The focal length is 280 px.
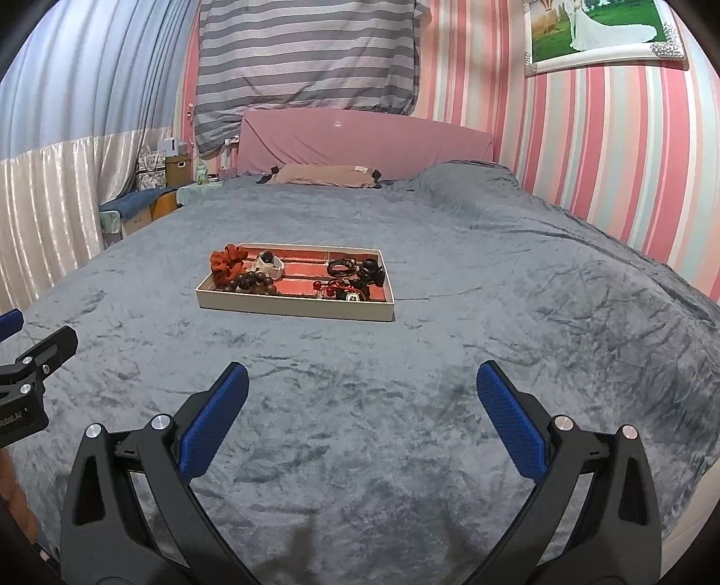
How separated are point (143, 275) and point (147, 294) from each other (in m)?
0.109

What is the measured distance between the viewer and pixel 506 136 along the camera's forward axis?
5.603ft

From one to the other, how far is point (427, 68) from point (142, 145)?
93.14 inches

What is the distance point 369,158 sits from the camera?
6.249ft

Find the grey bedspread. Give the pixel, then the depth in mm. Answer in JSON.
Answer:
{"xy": [450, 360], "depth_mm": 368}

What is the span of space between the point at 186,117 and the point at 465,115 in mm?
2397

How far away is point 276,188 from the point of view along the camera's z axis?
145.0cm

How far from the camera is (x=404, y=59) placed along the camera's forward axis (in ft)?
5.035

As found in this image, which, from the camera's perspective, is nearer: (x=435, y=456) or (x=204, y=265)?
(x=435, y=456)

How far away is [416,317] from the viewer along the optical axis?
1.513 ft

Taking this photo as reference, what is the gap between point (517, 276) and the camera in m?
0.581

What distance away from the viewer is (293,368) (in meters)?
0.330

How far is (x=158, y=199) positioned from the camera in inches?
63.85

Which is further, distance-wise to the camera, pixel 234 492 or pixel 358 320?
pixel 358 320

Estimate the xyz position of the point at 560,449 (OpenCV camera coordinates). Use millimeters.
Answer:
(57, 46, 53)

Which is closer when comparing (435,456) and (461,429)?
(435,456)

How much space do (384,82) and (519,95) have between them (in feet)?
3.373

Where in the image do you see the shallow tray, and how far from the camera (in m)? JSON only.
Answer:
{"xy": [295, 308], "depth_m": 0.427}

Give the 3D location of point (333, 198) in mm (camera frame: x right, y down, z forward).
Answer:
(-126, -412, 1264)
